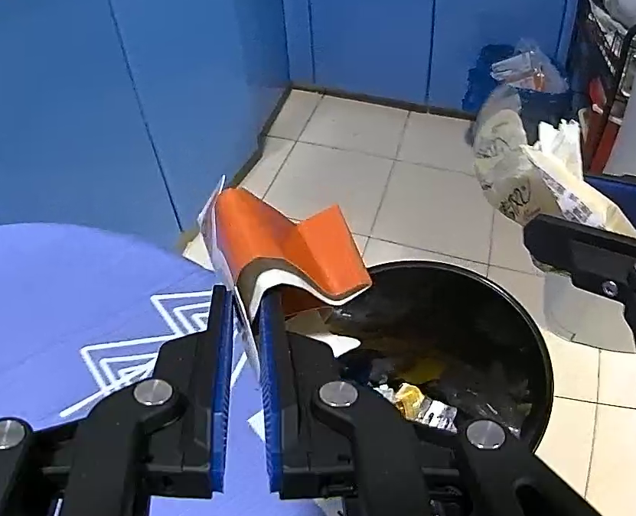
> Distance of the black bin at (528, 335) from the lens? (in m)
0.373 m
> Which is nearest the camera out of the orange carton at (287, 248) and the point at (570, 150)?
the orange carton at (287, 248)
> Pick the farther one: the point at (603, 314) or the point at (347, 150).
the point at (347, 150)
